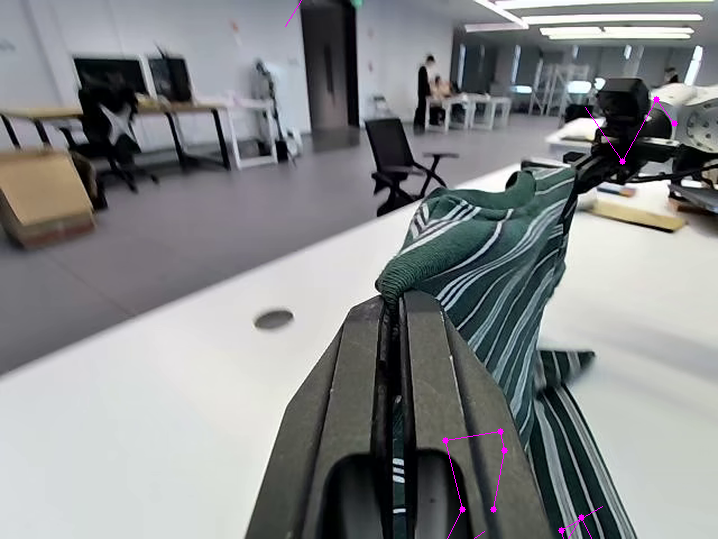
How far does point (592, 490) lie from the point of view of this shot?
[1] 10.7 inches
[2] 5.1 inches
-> [1]
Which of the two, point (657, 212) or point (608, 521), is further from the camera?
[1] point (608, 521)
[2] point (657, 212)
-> [2]
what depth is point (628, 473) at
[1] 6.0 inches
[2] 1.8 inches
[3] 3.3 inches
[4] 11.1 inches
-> [4]
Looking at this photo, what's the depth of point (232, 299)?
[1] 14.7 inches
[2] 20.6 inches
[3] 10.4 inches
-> [2]
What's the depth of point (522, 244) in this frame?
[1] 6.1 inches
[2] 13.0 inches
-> [1]
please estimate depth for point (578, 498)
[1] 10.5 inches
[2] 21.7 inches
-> [1]
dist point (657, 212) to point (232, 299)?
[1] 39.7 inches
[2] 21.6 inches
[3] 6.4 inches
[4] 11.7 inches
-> [1]
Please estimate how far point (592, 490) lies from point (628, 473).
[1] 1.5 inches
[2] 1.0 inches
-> [1]
